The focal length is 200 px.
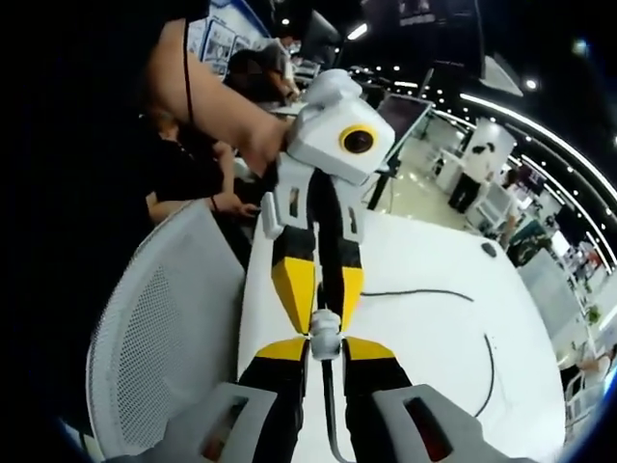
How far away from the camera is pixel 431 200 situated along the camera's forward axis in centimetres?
303.9

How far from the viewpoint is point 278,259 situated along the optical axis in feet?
0.426

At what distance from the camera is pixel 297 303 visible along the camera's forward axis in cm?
11.7

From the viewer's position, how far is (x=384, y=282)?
16.70 inches

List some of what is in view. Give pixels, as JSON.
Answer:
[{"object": "thin black cable", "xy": [328, 405]}]

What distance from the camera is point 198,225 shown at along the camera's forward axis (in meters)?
0.248

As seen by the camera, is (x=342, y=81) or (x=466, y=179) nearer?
(x=342, y=81)

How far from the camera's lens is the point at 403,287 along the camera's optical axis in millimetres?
426

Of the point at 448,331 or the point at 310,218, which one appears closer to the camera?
the point at 310,218

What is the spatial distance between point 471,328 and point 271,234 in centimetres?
53.6

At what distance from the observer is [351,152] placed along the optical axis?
0.143 m

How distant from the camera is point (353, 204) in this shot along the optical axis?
176 millimetres

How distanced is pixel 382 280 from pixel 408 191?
3006 mm

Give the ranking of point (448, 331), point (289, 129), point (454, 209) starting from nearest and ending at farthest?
point (289, 129)
point (448, 331)
point (454, 209)

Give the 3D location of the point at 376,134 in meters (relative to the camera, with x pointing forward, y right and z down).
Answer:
(0.130, 0.043, -0.076)

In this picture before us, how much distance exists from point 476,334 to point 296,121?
582mm

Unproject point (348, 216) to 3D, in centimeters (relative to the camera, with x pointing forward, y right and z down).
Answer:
(16.7, 2.6, -1.9)

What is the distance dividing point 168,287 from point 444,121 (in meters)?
6.575
